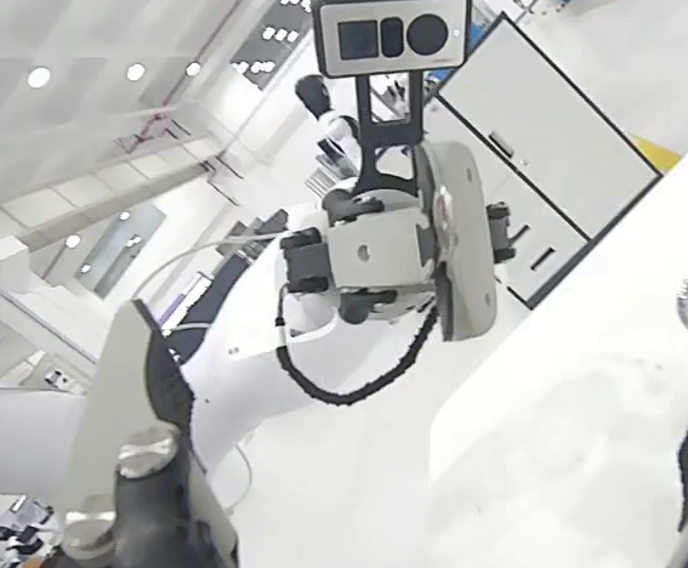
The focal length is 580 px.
Input: Need depth of the surface at column 34, row 182 from the camera. Measure in cm.
Output: approximately 569cm
Input: Need depth of the surface at column 549, row 341 from the camera. Measure in cm.
Output: approximately 53cm
Input: Need depth of the surface at column 24, row 196 from the camera. Measure in cm.
Output: approximately 553cm
